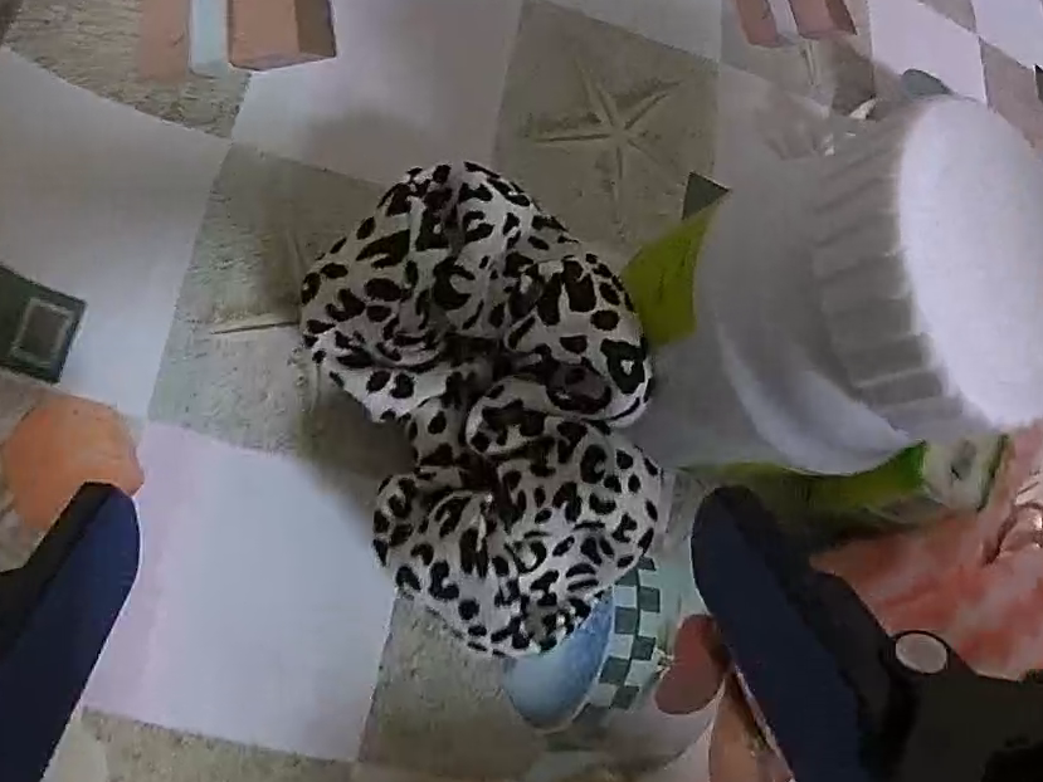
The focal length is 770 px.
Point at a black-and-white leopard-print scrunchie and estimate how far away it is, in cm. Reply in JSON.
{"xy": [458, 314], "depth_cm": 14.3}
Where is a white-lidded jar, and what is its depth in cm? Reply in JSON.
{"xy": [885, 292], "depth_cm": 8.6}
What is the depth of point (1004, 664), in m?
0.129
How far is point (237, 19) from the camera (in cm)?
18.4
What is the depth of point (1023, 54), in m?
0.242
